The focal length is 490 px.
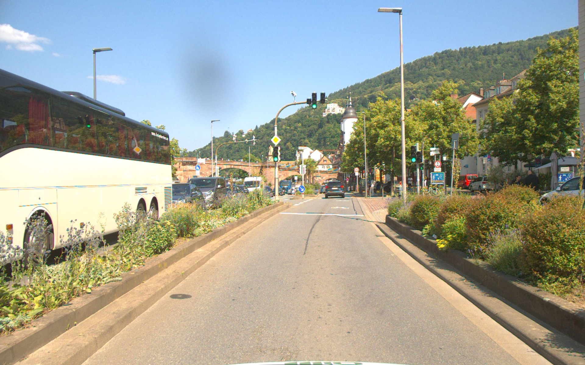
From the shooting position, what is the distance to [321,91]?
26.6m

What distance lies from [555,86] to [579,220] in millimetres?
36397

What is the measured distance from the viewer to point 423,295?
6.56 meters

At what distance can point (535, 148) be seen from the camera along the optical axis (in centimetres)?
4045

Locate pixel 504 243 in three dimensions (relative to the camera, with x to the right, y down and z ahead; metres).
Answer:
(2.83, 0.84, 6.72)

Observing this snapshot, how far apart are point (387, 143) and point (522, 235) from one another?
3705 centimetres

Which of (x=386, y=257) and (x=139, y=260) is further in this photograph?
(x=386, y=257)

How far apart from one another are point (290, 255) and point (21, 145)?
5.37 m

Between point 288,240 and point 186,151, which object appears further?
point 186,151

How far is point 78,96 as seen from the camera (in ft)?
37.1

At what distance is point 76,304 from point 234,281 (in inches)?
105

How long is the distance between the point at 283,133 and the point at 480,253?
2023 centimetres

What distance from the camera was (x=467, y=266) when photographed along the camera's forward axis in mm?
7834

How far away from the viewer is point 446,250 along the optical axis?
872cm

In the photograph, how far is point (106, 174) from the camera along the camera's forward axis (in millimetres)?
12119

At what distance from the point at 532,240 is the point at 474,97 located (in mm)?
67909

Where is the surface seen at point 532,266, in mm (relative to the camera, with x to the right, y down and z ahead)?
(2817, 998, 5890)

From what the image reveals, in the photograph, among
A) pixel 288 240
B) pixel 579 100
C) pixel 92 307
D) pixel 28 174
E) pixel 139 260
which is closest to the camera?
pixel 92 307

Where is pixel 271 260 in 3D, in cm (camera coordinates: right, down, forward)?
(-49, 148, 947)

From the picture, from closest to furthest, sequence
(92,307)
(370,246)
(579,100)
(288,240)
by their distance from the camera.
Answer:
1. (92,307)
2. (370,246)
3. (288,240)
4. (579,100)

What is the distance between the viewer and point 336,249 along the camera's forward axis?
35.4ft

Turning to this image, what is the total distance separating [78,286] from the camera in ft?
16.9

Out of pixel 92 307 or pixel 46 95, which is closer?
pixel 92 307
